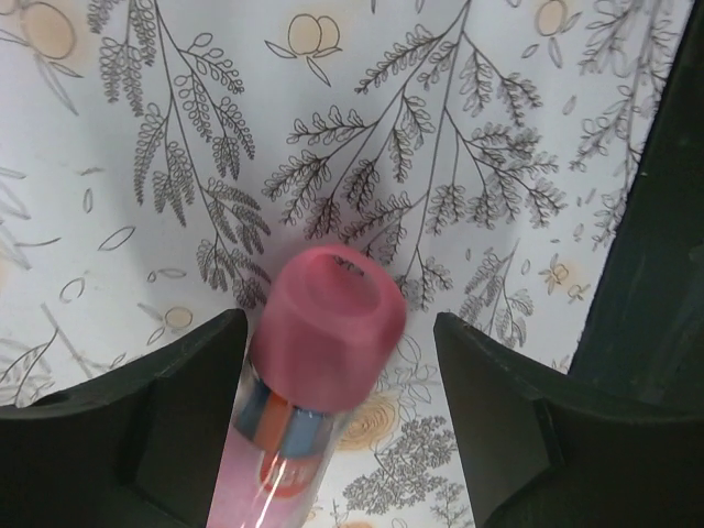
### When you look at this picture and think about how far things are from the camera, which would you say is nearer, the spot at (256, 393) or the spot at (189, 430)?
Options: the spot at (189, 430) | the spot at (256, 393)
the spot at (189, 430)

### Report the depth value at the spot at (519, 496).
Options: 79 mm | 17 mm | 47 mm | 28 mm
79 mm

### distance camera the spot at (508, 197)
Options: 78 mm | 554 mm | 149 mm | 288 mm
149 mm

